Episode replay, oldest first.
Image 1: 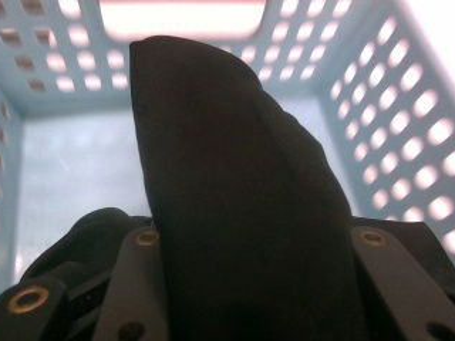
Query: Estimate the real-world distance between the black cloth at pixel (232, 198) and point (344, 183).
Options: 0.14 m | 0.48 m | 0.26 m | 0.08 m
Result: 0.14 m
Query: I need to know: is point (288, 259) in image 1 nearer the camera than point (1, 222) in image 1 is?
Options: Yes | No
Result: Yes
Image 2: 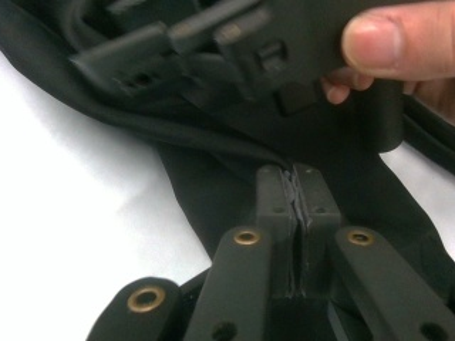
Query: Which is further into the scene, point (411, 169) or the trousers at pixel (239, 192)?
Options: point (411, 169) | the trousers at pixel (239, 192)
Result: point (411, 169)
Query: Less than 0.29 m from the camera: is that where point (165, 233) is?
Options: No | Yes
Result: Yes
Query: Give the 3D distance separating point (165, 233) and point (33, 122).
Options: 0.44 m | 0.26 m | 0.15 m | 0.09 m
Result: 0.09 m
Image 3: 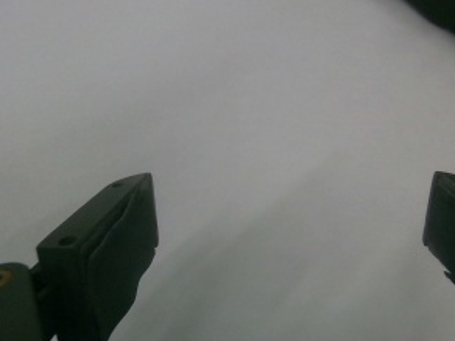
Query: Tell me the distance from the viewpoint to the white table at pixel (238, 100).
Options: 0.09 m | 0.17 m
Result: 0.17 m
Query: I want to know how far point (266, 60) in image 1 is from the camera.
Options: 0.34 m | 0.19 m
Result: 0.19 m
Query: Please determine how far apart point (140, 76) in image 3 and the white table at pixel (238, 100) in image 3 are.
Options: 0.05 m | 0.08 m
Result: 0.05 m
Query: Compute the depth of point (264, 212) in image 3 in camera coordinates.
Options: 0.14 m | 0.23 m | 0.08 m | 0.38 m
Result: 0.14 m
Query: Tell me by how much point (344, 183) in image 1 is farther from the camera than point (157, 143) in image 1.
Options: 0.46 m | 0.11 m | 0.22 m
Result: 0.11 m
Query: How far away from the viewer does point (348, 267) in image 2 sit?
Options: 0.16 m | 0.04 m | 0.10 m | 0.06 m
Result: 0.06 m
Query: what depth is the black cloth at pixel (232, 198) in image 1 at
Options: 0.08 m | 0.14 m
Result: 0.08 m
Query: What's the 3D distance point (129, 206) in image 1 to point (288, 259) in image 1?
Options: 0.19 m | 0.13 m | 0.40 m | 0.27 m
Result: 0.13 m
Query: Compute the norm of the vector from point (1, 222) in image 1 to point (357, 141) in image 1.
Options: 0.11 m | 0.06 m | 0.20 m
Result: 0.20 m
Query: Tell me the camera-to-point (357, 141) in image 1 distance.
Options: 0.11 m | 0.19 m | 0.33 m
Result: 0.19 m
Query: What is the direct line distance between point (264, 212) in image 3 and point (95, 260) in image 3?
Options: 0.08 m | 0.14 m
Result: 0.08 m
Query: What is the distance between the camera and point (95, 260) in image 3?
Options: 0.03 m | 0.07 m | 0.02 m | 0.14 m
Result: 0.07 m
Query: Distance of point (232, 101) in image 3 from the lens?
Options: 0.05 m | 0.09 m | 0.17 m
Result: 0.17 m
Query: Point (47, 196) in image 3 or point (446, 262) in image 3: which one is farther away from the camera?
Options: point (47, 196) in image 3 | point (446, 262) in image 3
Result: point (47, 196) in image 3
